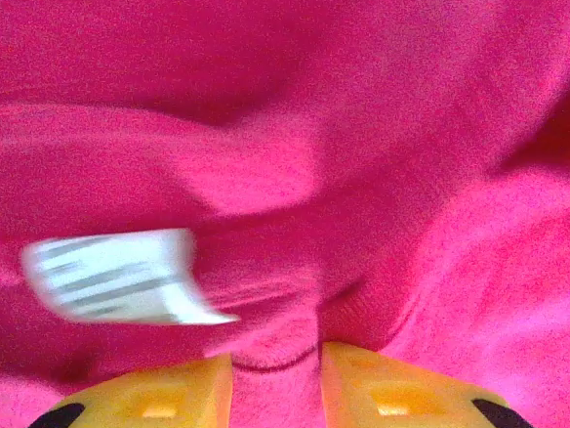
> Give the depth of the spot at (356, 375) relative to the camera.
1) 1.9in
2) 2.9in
2
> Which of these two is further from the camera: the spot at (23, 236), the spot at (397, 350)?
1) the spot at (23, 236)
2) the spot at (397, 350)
2
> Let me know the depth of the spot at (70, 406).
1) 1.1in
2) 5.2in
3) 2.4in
3
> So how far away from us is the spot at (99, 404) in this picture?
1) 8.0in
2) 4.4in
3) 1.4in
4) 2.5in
4
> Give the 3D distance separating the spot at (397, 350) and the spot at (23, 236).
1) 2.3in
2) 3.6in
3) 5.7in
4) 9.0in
2
